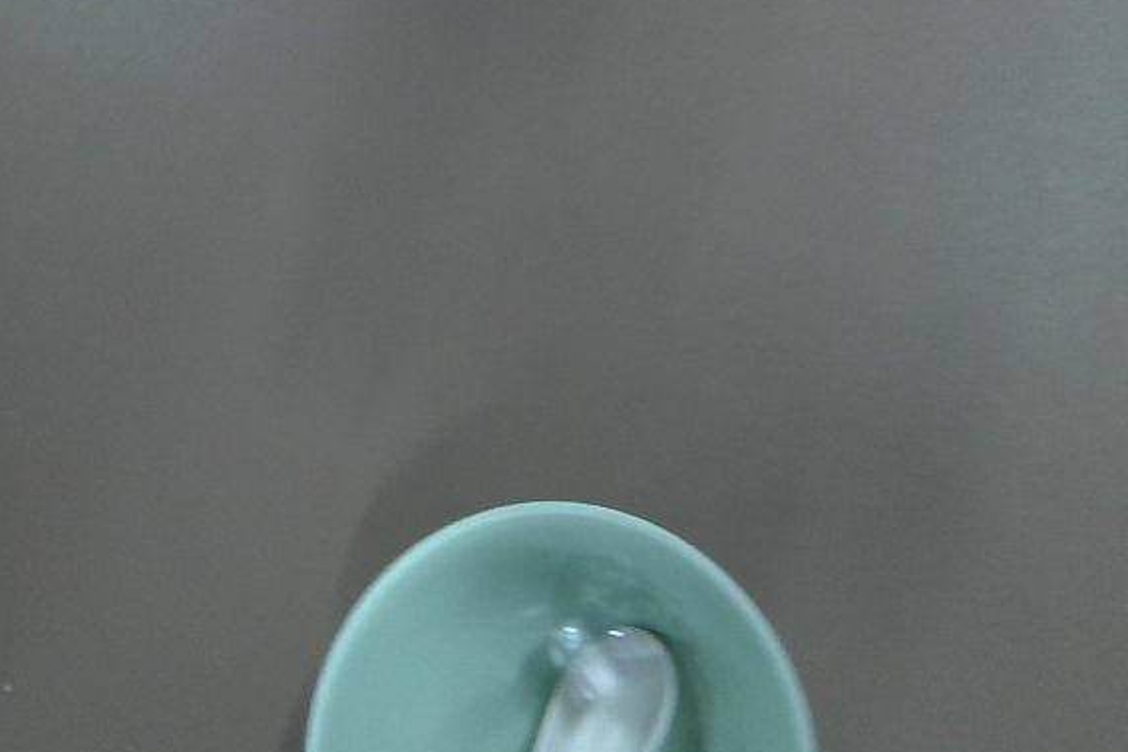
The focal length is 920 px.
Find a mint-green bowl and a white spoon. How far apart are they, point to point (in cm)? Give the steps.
Mint-green bowl: at (440, 673), depth: about 28.7 cm
White spoon: at (607, 717), depth: about 28.4 cm
Gap in the image plane: about 5.3 cm
Depth gap = 28.7 - 28.4 = 0.3 cm
Distance = sqrt(gap in the image plane^2 + depth gap^2) = sqrt(5.3^2 + 0.3^2) = 5.3 cm
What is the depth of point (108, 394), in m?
0.356
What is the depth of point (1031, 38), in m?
0.327
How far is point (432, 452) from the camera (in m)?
0.326
